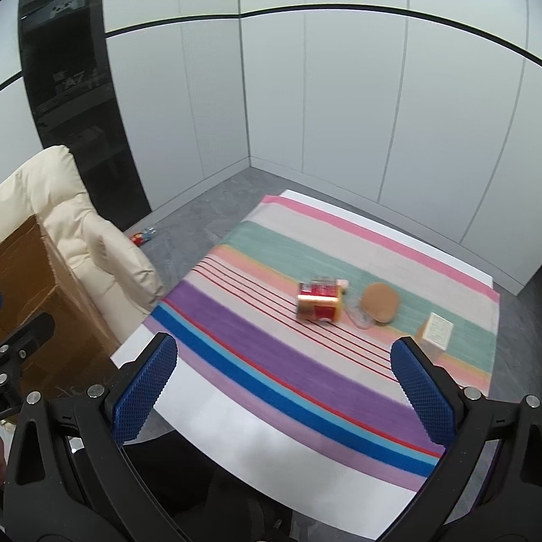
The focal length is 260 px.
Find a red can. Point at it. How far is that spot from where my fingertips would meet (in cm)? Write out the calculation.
Where the fingertips would meet: pixel (284, 333), depth ≈ 12.9 cm
Red can: pixel (319, 302), depth ≈ 34.6 cm
Forward = object depth - fingertip depth = 34.6 - 12.9 = 21.7 cm
Right of the fingertips ≈ 5.1 cm
Down from the fingertips ≈ 1.8 cm
Straight-line distance = sqrt(forward^2 + right^2 + down^2) = sqrt(21.7^2 + 5.1^2 + 1.8^2) = 22.4 cm
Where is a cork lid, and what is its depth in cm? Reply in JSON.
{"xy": [379, 302], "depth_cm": 36.5}
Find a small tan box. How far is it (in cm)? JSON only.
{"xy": [435, 334], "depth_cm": 30.1}
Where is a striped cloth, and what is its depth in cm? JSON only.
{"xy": [239, 355], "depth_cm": 34.5}
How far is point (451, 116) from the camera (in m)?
0.697
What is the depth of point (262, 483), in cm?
22.6
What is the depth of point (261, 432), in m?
0.272
